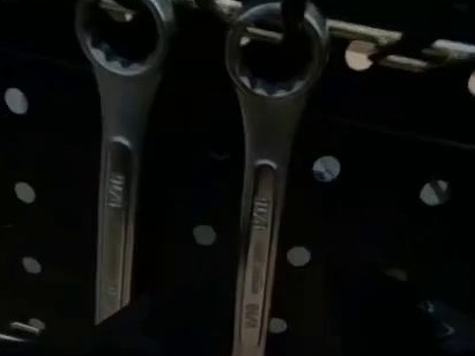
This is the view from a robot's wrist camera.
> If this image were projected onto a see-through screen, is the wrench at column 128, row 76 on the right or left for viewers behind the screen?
Right.
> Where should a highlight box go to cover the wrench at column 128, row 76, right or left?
Left.
